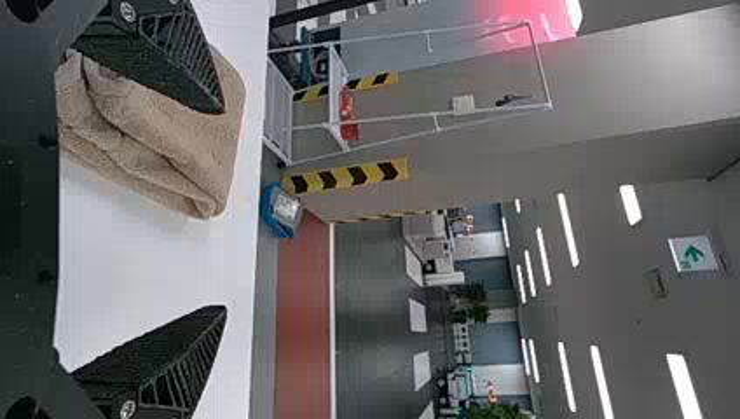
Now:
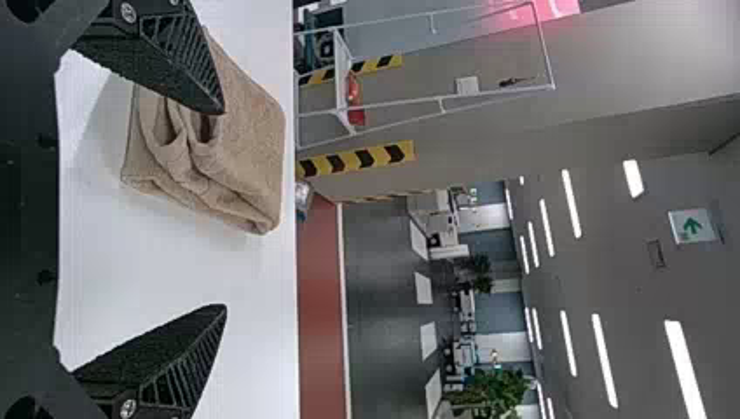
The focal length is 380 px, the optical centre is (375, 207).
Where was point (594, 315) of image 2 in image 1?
[592, 347]
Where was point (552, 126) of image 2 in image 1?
[549, 146]
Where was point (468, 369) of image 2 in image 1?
[463, 402]
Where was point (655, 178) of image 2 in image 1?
[653, 205]
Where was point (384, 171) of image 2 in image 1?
[377, 189]
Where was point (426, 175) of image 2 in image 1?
[421, 194]
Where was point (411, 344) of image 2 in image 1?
[403, 374]
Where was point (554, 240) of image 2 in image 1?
[550, 268]
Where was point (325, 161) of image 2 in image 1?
[317, 177]
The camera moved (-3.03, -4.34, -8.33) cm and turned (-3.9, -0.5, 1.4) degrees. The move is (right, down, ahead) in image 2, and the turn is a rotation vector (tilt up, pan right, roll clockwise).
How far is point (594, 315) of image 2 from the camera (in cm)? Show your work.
Match in image 1: (592, 347)
Lens distortion: small
With the camera's turn undone = (592, 347) rotated by (3.9, 0.5, -1.4) degrees = (595, 314)
Parallax in x = 595 − 594 = 1 px, too small to triangulate
Depth ≈ 561.8 cm
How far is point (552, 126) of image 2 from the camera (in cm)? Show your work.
Match in image 1: (549, 146)
Lens distortion: small
With the camera's turn undone = (549, 146) rotated by (3.9, 0.5, -1.4) degrees = (554, 114)
Parallax in y = 114 − 126 = -12 px
Pixels from centre = 114 − 207 = -93 px
Depth = (focal length × move down − pixels from centre × move ahead) ÷ parallax = (380 × (-4.34) − (-93) × (-8.33)) ÷ (-12) = (-1649.2 − 774.69) ÷ (-12) = -2423.89 ÷ (-12) = 202.0 cm
